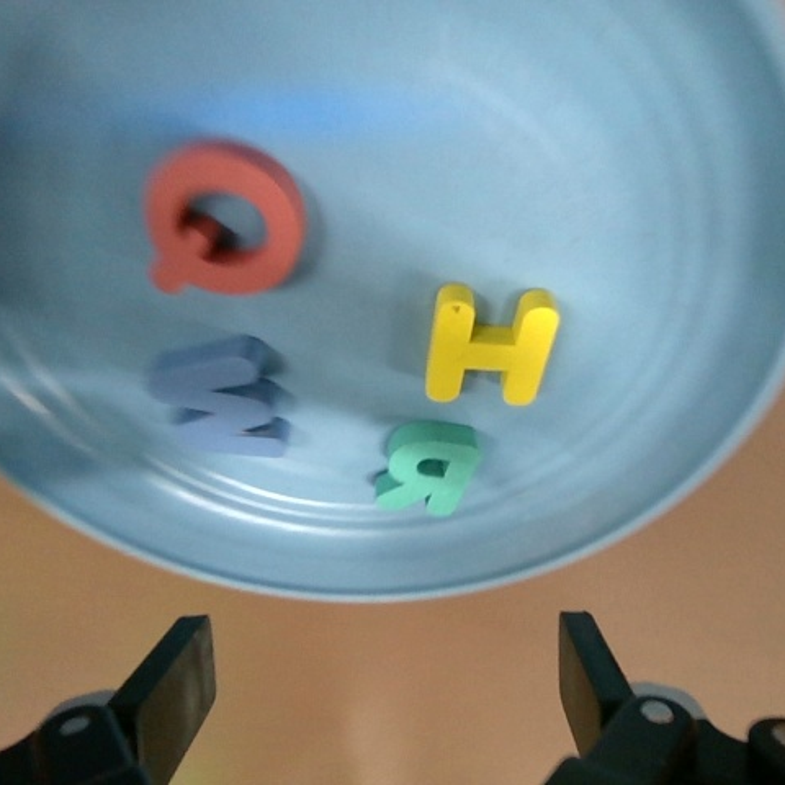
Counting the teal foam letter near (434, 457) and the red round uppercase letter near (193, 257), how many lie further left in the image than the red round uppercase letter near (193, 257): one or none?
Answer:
none
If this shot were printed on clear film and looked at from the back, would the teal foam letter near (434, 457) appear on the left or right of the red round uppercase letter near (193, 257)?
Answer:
left
